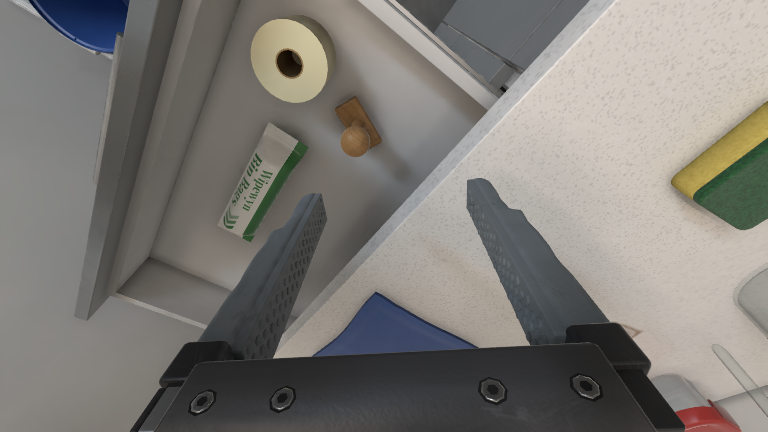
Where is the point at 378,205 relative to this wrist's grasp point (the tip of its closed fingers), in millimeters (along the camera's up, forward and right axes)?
(7, 283, -14)

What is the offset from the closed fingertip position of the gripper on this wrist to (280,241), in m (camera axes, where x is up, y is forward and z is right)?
(-0.019, -0.044, -0.047)

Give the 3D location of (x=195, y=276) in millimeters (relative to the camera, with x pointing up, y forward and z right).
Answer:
(-108, 547, -335)

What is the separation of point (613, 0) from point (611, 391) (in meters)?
0.234

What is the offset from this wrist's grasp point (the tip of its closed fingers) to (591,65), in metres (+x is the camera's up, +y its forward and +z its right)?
(0.093, 0.039, 0.134)

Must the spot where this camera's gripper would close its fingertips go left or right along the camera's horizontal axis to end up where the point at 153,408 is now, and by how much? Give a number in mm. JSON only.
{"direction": "left", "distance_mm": 55}

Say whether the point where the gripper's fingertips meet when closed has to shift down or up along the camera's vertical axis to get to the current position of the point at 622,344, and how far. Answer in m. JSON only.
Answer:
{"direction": "down", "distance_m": 0.036}

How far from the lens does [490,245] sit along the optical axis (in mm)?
123

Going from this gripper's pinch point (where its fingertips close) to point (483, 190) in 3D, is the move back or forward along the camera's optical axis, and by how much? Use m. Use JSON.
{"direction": "back", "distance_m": 0.023}

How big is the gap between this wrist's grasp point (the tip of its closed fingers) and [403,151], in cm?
24.4

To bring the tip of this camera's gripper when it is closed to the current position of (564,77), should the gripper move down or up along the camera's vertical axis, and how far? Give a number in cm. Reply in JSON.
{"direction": "up", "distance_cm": 8.7}

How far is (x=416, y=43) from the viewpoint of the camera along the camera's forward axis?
0.257 meters

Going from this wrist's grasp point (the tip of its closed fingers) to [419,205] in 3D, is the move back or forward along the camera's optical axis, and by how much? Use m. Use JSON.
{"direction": "forward", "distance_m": 0.109}

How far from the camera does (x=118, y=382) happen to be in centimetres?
48.3

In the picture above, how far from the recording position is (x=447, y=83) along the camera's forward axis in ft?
1.146

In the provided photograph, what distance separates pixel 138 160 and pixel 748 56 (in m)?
0.514

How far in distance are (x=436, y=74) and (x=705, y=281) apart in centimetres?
36.5

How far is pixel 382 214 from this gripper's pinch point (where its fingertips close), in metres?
0.293

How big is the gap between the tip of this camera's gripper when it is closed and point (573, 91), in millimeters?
158

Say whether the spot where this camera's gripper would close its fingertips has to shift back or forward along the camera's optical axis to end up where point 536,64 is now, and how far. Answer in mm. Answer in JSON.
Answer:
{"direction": "forward", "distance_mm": 58}
